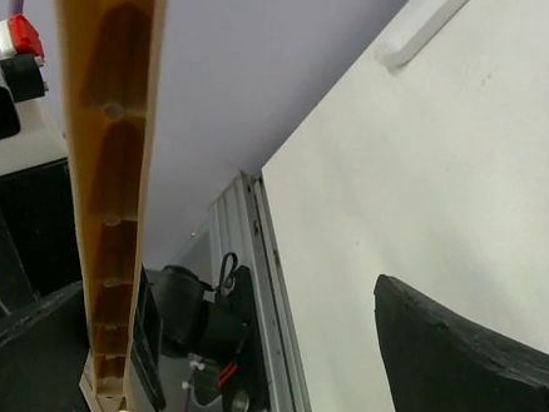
With respect to the fingers, the bar at column 112, row 172 is located on the left.
In camera coordinates, the bar at column 112, row 172 has a depth of nine centimetres.
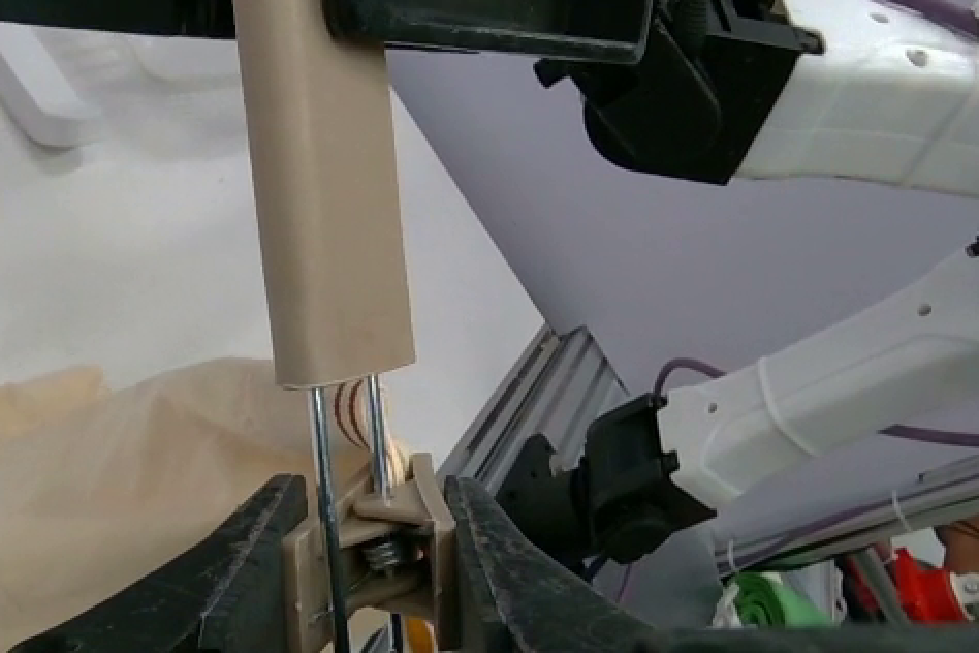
In camera coordinates, the small clip has a depth of thirteen centimetres.
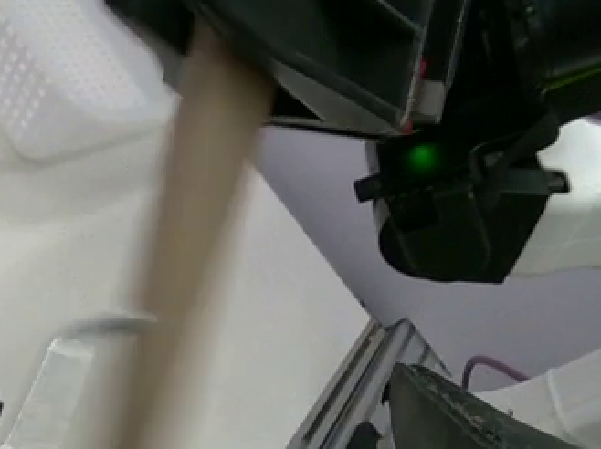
In camera coordinates, the blurred bar at column 179, row 218 has a depth of fifteen centimetres.
